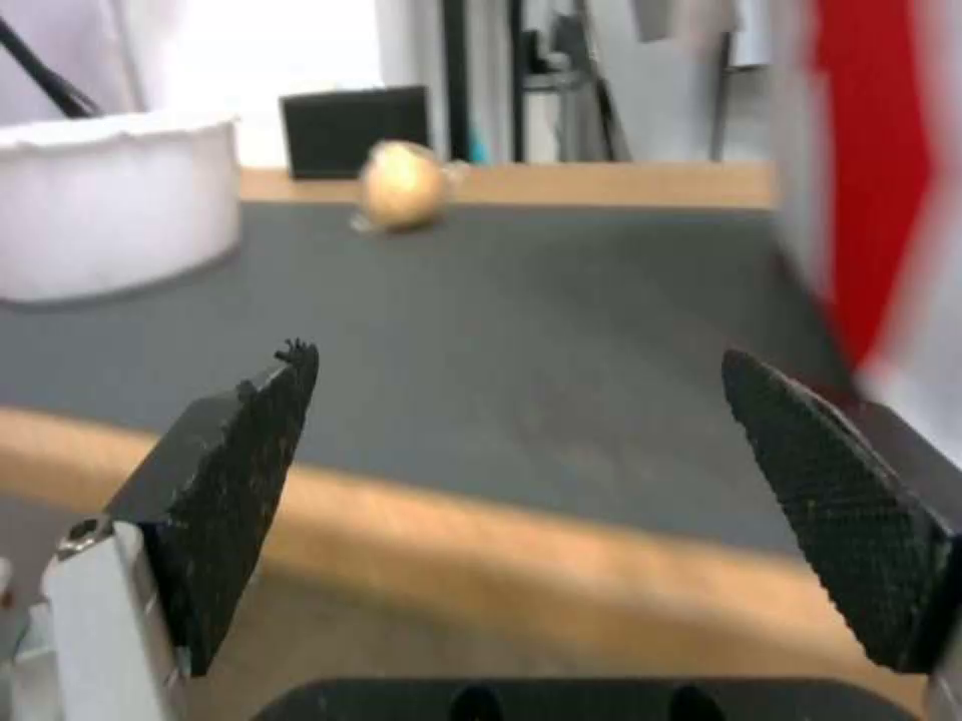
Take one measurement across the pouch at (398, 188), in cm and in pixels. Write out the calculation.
Real size ≈ 9.3 cm
Edge pixels: (359, 182), (449, 197)
Apparent size = √((449 − 359)² + (197 − 182)²) = 91 px
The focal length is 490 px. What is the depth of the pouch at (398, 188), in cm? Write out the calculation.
Distance from the camera = focal length × real size ÷ apparent size = 490 × 9.3 ÷ 91 = 50.1 cm
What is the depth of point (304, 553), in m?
0.216
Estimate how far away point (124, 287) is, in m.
0.386
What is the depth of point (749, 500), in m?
0.188
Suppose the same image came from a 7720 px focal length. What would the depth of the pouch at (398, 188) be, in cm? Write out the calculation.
Distance from the camera = focal length × real size ÷ apparent size = 7720 × 9.3 ÷ 91 = 789.0 cm
